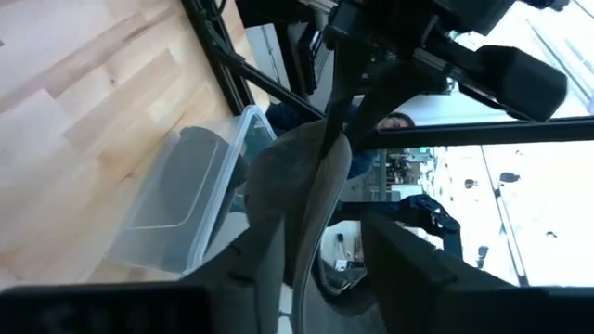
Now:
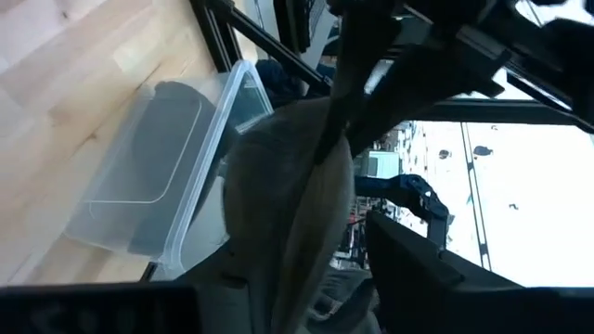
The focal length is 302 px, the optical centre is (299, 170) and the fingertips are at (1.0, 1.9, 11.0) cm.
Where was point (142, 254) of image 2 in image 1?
[170, 269]
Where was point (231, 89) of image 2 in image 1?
[242, 127]
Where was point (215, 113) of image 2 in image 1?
[229, 148]
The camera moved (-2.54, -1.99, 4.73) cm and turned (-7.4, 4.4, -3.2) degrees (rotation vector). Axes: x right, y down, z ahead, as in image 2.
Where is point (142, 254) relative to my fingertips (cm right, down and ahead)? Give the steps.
In image 1: (170, 269)
Lens distortion: small
Corrected for the turn = (170, 269) rotated by (7.4, -4.4, 3.2) degrees = (142, 222)
Shift in y = 222 − 254 = -32 px
Pixels from centre = 222 − 170 = 52 px
Depth = (focal length × move down − pixels from centre × move ahead) / shift = (302 × (-1.99) − 52 × 4.73) / (-32) = (-600.98 − 245.96) / (-32) = -846.94 / (-32) = 26.5 cm
Right of the camera ≈ -14.0 cm
Down from the camera ≈ 7.5 cm
Offset = (right, down, depth) − fingertips = (-14.0, 7.5, 26.5) − (1.0, 1.9, 11.0) = (-15.0, 5.6, 15.5) cm
Between the fingers? no
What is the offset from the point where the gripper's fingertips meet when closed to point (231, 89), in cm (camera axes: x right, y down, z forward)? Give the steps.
In image 1: (242, 127)
Lens distortion: small
Corrected for the turn = (242, 127) rotated by (7.4, -4.4, 3.2) degrees = (219, 81)
Shift in x = 219 − 231 = -12 px
Pixels from centre = 219 − 299 = -80 px
Depth = (focal length × move right − pixels from centre × move ahead) / shift = (302 × (-2.54) − (-80) × 4.73) / (-12) = (-767.08 − (-378.4)) / (-12) = -388.68 / (-12) = 32.4 cm
Right of the camera = (x − centre x) × depth / focal length = (231 − 299) × 32.4 / 302 = -7.3 cm
Down from the camera = (y − centre y) × depth / focal length = (89 − 170) × 32.4 / 302 = -8.7 cm
Offset = (right, down, depth) − fingertips = (-7.3, -8.7, 32.4) − (1.0, 1.9, 11.0) = (-8.3, -10.6, 21.4) cm
Between the fingers? no
